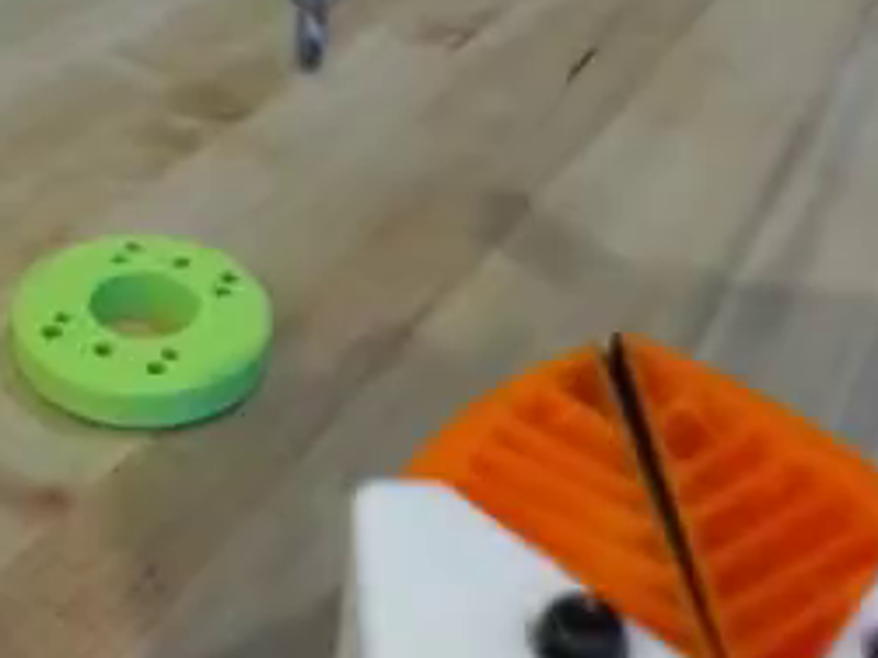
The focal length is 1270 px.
1. the lime-green disc at (141, 313) broader than 17 centimeters
Return a boolean.
False
